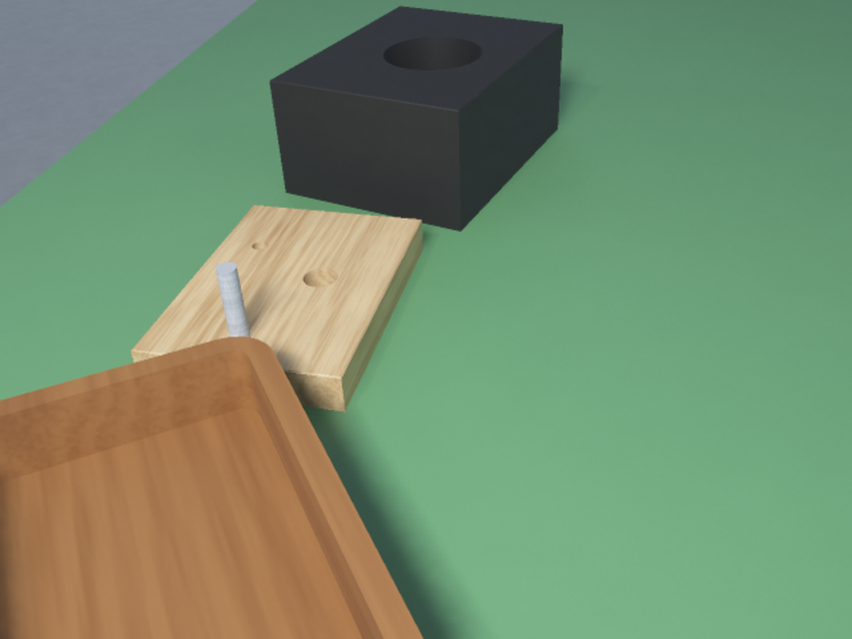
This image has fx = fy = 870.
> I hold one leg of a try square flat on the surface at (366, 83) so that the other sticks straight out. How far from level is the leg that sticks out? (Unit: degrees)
90
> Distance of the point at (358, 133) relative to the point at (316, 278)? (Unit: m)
0.08
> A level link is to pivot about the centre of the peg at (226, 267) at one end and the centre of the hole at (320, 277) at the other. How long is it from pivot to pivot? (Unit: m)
0.04
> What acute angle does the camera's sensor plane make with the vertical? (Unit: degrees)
36
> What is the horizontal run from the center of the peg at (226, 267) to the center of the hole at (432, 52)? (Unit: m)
0.17
